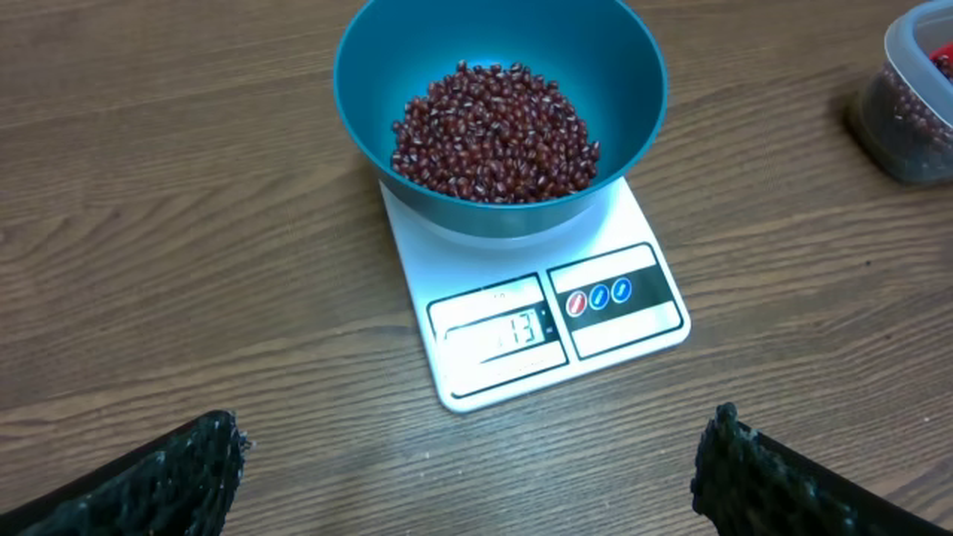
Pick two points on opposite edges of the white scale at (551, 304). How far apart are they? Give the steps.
Real size ≈ 15.1 cm
Edges: (413, 302), (655, 236)
Size in pixels = √((655 − 413)² + (302 − 236)²) = 251 px
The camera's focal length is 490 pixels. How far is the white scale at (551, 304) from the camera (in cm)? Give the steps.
Depth = focal length × real size ÷ size in pixels = 490 × 15.1 ÷ 251 = 29.5 cm
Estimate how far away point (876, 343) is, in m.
0.294
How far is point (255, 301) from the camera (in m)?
0.294
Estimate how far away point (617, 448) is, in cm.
26.4
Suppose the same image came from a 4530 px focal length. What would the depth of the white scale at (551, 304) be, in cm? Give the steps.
Depth = focal length × real size ÷ size in pixels = 4530 × 15.1 ÷ 251 = 272.5 cm
